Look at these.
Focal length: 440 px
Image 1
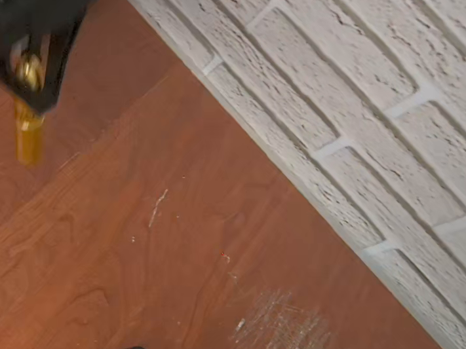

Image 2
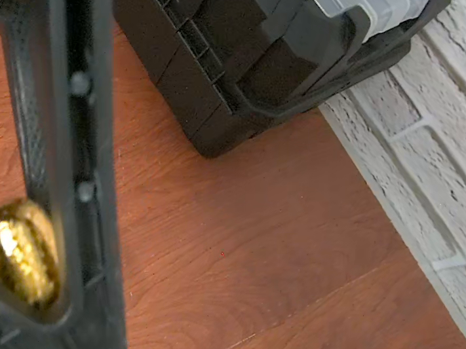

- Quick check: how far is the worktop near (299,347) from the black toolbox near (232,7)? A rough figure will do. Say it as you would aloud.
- Twelve inches
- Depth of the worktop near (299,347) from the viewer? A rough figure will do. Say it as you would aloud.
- Nineteen inches
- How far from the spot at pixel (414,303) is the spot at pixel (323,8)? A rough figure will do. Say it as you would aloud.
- Twelve inches
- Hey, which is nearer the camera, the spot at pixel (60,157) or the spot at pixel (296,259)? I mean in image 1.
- The spot at pixel (60,157)
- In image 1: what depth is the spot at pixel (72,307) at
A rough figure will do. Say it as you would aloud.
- Fifteen inches
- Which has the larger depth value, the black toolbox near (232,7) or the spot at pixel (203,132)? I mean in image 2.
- The spot at pixel (203,132)
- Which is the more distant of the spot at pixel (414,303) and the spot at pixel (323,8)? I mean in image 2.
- The spot at pixel (414,303)
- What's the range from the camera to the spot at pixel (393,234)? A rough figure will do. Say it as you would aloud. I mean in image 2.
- Twenty-three inches
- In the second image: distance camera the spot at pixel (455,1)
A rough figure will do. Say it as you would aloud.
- Twenty-one inches
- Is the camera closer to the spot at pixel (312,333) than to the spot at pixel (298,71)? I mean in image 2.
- No
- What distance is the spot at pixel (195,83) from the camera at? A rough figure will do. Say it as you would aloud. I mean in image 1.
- Twenty-four inches
